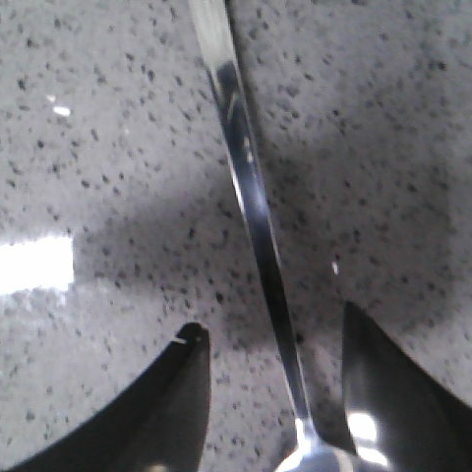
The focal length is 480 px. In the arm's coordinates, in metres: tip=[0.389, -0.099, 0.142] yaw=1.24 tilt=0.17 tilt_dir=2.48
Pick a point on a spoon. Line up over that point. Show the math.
Spoon: pixel (314, 454)
Going straight down, the gripper lands at: (276, 313)
Error right in the picture ≈ 0.010 m
Error up in the picture ≈ -0.048 m
Picture right, in the arm's axes = (cos(yaw), sin(yaw)) = (cos(1.24), sin(1.24)) = (0.325, 0.946)
Picture up, in the arm's axes = (-sin(yaw), cos(yaw)) = (-0.946, 0.325)
Move = error right × picture right + error up × picture up = 0.010 × (0.325, 0.946) + (-0.048) × (-0.946, 0.325) = (0.049, -0.006) m
Goal = tip + move = (0.389, -0.099) + (0.049, -0.006) = (0.438, -0.105) m
Length of the move = √(0.049² + (-0.006)²) = 0.049 m
Lined up before moving (within 0.02 m)? 0.049 ≥ 0.02, so no
